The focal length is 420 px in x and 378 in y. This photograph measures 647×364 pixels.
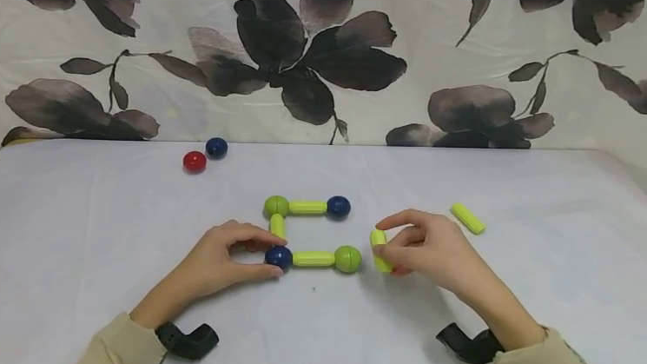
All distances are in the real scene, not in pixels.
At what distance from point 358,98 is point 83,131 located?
1.441 feet

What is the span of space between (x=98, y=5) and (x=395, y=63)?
0.390m

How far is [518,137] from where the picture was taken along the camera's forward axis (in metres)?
0.716

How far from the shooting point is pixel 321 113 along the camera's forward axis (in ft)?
2.119

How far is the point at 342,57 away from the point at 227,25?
0.526 feet

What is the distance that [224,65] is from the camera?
556 mm

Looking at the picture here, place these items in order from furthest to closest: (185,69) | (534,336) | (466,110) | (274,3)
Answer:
(466,110) → (185,69) → (274,3) → (534,336)

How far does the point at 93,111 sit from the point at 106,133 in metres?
0.052

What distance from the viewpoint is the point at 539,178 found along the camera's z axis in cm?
69.3

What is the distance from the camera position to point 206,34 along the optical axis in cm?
51.0

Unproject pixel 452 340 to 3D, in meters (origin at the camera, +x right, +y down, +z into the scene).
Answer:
(0.126, 0.172, 0.453)

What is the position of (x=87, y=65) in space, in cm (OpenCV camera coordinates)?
(-32.9, -17.9, 54.5)

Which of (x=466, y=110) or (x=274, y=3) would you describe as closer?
(x=274, y=3)

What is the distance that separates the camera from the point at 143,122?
636 millimetres

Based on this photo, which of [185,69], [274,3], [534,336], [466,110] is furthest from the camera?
[466,110]

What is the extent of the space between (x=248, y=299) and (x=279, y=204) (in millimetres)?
140

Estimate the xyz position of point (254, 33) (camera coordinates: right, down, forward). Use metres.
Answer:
(-0.089, -0.213, 0.522)

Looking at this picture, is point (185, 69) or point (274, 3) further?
point (185, 69)

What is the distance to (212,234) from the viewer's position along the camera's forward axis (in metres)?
0.497

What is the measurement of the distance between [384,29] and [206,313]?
437 mm

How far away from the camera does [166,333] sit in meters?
0.433

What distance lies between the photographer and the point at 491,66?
1.857ft
